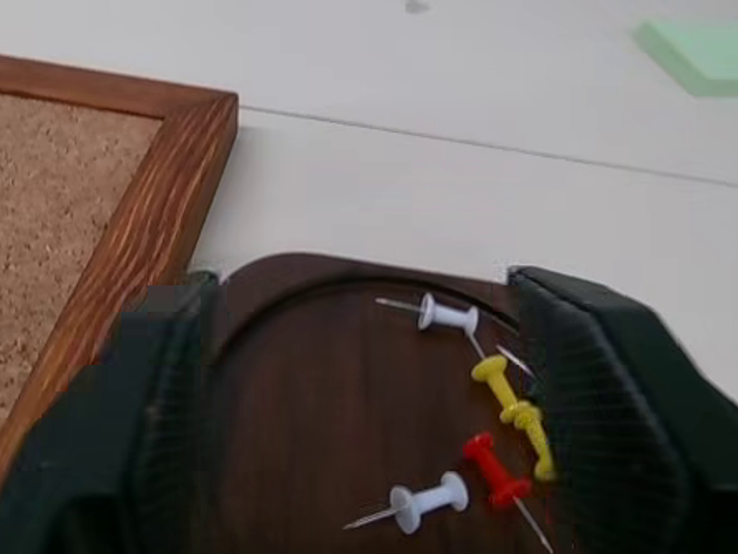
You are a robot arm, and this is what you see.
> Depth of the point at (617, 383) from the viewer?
73 millimeters.
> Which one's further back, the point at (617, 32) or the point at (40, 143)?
The point at (617, 32).
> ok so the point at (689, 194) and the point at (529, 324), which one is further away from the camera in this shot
The point at (689, 194).
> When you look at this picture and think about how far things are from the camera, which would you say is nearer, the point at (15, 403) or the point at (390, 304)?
The point at (15, 403).
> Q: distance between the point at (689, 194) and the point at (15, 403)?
226 millimeters.
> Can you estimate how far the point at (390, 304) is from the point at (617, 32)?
246 millimeters.
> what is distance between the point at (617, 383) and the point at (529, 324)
29 millimeters.
